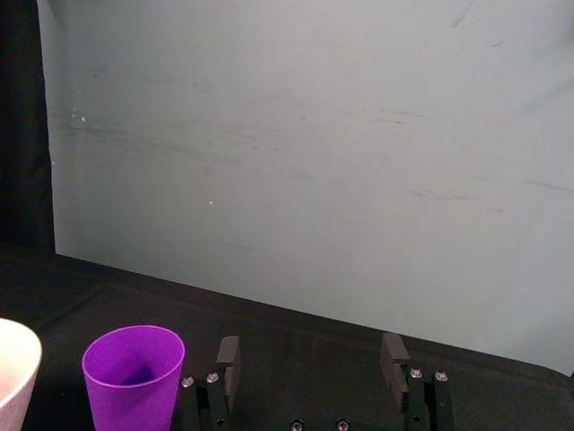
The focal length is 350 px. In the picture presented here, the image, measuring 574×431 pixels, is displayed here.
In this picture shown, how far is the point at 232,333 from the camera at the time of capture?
40.7 cm

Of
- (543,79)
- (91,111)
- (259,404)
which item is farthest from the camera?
(91,111)

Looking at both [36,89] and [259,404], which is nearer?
[259,404]

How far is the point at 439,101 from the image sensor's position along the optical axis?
2.107 feet

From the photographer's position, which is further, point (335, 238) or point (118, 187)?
point (118, 187)

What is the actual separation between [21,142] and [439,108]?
834 millimetres

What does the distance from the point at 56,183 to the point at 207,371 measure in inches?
29.04

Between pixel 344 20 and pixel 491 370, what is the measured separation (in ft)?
1.972

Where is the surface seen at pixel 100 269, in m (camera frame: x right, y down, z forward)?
(-0.265, 0.076, 0.499)

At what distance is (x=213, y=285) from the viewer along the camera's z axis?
2.748 ft

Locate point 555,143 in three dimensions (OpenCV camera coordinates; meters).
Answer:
(0.479, -0.130, 0.622)

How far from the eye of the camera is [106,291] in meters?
0.452

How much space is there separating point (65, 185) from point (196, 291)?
583 millimetres

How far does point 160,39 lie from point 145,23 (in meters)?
0.043

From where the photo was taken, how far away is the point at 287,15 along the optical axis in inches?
26.03

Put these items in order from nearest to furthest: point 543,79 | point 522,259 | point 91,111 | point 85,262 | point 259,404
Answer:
point 259,404 → point 85,262 → point 543,79 → point 522,259 → point 91,111

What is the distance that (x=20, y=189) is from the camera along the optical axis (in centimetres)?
74.8

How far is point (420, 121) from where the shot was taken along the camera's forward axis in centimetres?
65.9

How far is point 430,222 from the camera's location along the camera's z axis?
0.703 metres

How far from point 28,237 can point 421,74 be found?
2.919ft

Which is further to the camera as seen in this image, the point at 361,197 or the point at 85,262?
the point at 361,197

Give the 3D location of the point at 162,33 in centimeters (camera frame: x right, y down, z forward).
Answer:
(-25.3, -37.4, 71.8)

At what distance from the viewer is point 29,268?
0.479 metres
